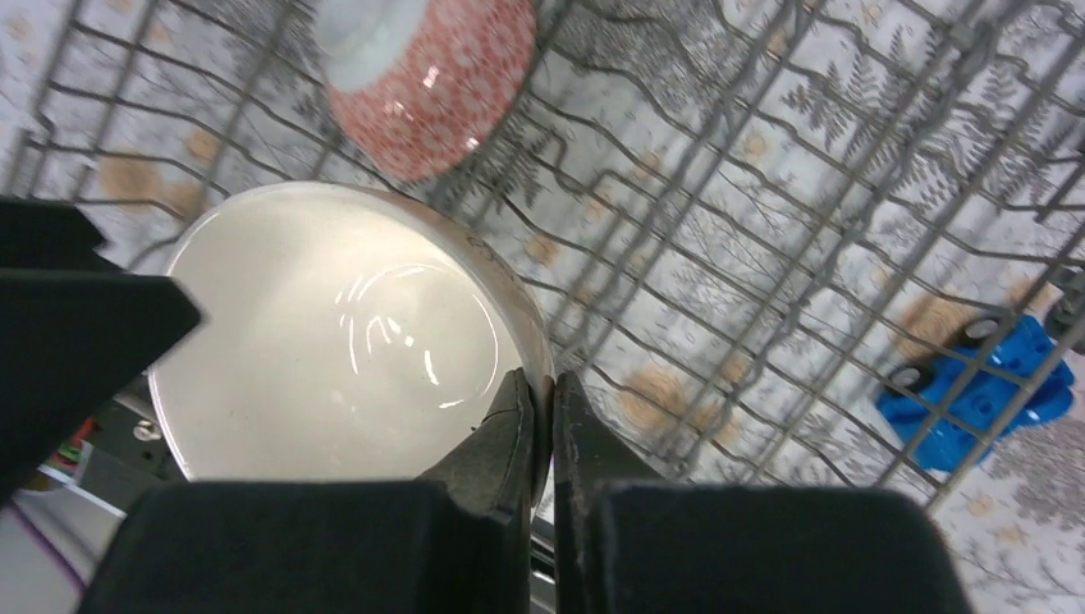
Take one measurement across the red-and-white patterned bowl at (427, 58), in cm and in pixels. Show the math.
True size ≈ 8.7 cm
Edges: (328, 90), (517, 90)
Apparent size = 517 - 328 = 189 px
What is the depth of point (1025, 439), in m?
0.335
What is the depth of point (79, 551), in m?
0.402
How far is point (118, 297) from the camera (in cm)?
10.0
